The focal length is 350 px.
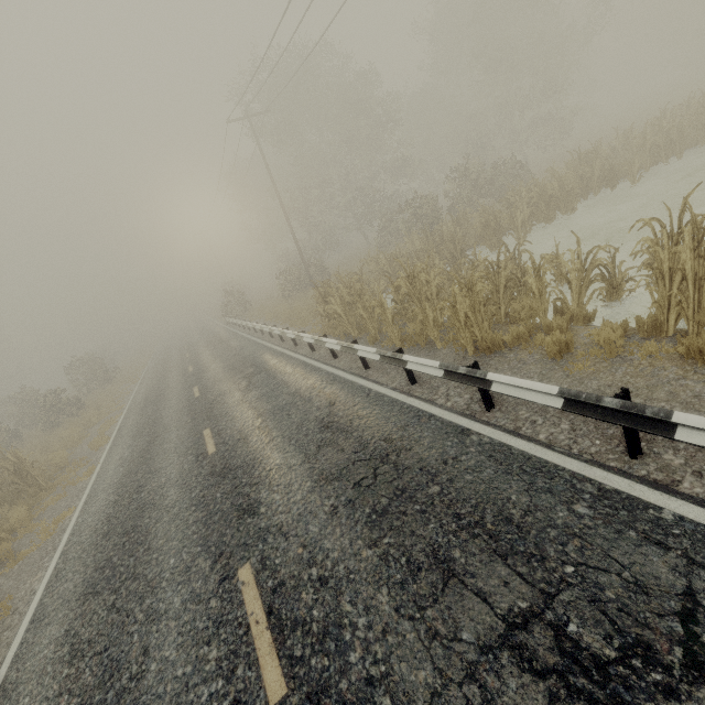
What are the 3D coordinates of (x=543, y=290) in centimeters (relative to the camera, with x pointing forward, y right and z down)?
(691, 375, -122)

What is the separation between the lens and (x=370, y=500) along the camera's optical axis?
468 centimetres

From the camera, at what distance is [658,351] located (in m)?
5.08

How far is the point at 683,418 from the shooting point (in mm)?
2943

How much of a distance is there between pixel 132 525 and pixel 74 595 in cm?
128

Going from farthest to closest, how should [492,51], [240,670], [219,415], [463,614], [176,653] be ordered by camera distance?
[492,51], [219,415], [176,653], [240,670], [463,614]

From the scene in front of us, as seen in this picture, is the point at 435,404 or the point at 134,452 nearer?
the point at 435,404

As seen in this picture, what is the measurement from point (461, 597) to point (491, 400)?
305 centimetres

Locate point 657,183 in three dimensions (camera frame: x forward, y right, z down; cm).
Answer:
(1384, 1196, -664)

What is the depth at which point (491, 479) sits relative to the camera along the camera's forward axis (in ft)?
13.7

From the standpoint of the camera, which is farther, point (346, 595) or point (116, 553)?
point (116, 553)

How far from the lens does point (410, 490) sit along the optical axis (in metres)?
4.55

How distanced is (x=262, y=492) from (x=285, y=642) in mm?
2622

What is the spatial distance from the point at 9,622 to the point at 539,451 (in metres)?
9.43

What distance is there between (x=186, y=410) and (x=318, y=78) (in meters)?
27.7

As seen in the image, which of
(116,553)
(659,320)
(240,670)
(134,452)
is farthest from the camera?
(134,452)

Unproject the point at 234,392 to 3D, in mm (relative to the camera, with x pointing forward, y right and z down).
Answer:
(11734, -3942, 1338)

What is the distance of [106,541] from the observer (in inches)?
272

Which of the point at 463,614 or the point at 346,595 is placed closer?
the point at 463,614

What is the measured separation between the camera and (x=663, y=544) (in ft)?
9.48

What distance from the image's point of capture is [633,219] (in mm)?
12148

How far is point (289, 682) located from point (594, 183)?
19084 millimetres
